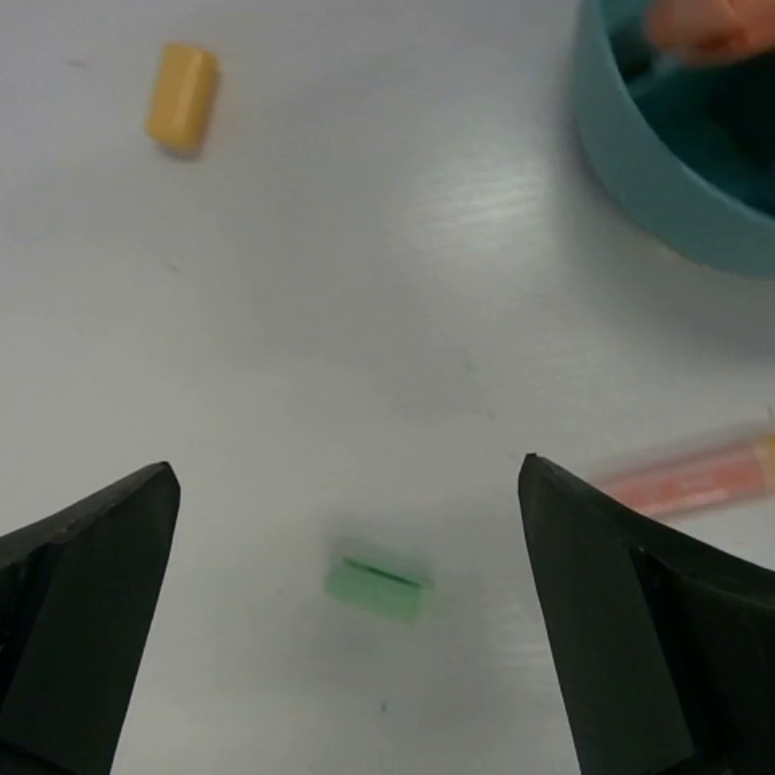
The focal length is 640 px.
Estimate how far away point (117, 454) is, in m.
0.30
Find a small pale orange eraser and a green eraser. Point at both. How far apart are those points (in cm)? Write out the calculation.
Small pale orange eraser: pixel (189, 68), depth ≈ 26.8 cm
Green eraser: pixel (386, 593), depth ≈ 25.9 cm
Gap across the image ≈ 23.4 cm
Depth gap = 26.8 - 25.9 = 0.9 cm
Straight-line distance = √(gap across the image² + depth gap²) = √(23.4² + 0.9²) = 23.4 cm
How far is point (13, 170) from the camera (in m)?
0.31
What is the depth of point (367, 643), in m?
0.28
